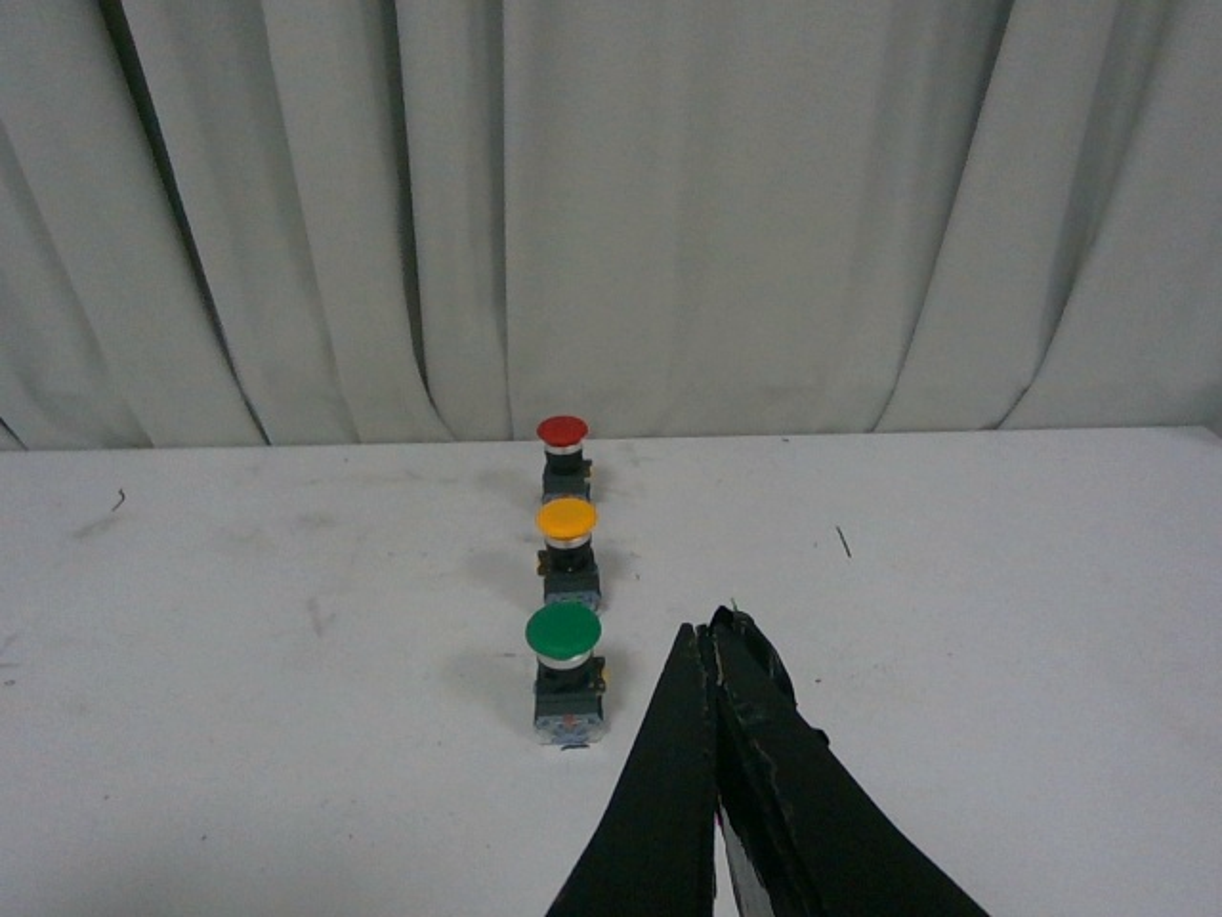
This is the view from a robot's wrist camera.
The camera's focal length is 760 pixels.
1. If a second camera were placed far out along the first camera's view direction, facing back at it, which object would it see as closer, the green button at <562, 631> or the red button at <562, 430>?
the red button
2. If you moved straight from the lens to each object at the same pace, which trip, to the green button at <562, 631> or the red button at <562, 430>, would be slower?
the red button
